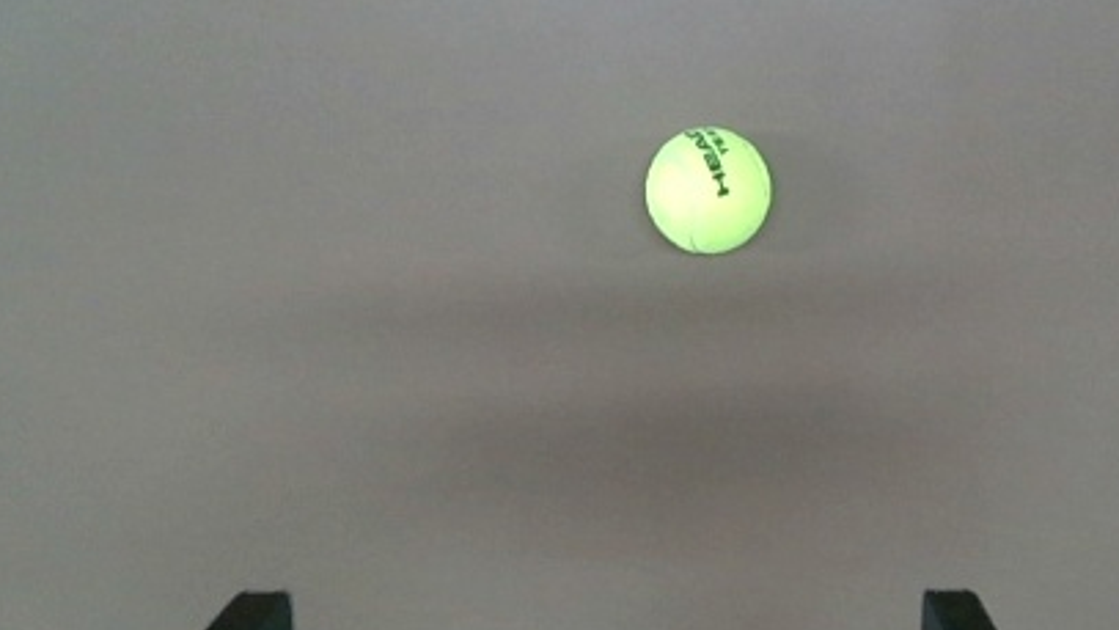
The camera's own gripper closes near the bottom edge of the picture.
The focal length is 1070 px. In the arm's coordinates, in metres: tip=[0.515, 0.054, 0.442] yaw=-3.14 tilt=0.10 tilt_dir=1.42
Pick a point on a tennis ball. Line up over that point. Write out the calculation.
Tennis ball: at (710, 171)
Going straight down, the gripper lands at: (671, 191)
Error right in the picture ≈ 0.021 m
Error up in the picture ≈ 0.010 m
Picture right, in the arm's axes = (cos(yaw), sin(yaw)) = (cos(-3.14), sin(-3.14)) = (-1.000, -0.002)
Picture up, in the arm's axes = (-sin(yaw), cos(yaw)) = (0.002, -1.000)
Move = error right * picture right + error up * picture up = 0.021 * (-1.000, -0.002) + 0.010 * (0.002, -1.000) = (-0.021, -0.010) m
New position = tip + move = (0.515, 0.054) + (-0.021, -0.010) = (0.494, 0.044) m
Distance to move = sqrt((-0.021)^2 + (-0.010)^2) = 0.023 m
Lined up already (within 0.02 m)? 0.023 >= 0.02, so no
